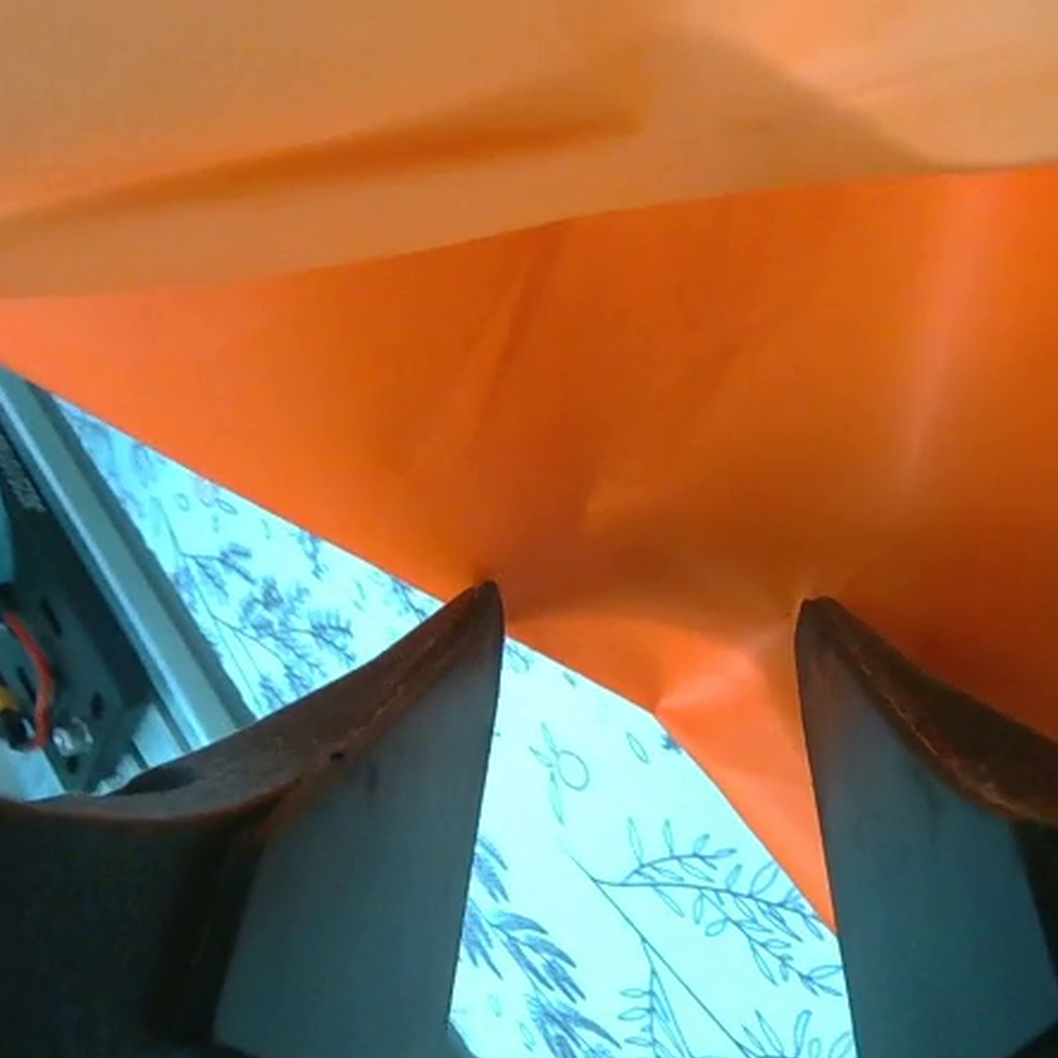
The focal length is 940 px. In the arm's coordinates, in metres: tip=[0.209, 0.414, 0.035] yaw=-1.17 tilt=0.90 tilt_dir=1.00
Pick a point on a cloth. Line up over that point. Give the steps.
Cloth: pixel (658, 499)
Spot straight below the gripper: (667, 606)
Offset right in the image ≈ -0.001 m
Offset up in the image ≈ 0.018 m
Image right, in the arm's axes = (cos(yaw), sin(yaw)) = (cos(-1.17), sin(-1.17)) = (0.390, -0.921)
Image up, in the arm's axes = (-sin(yaw), cos(yaw)) = (0.921, 0.390)
Move = offset right * image right + offset up * image up = -0.001 * (0.390, -0.921) + 0.018 * (0.921, 0.390) = (0.016, 0.008) m
New position = tip + move = (0.209, 0.414) + (0.016, 0.008) = (0.225, 0.422) m
Distance to move = sqrt(0.016^2 + 0.008^2) = 0.018 m
Already lined up (within 0.02 m)? 0.018 < 0.02, so yes
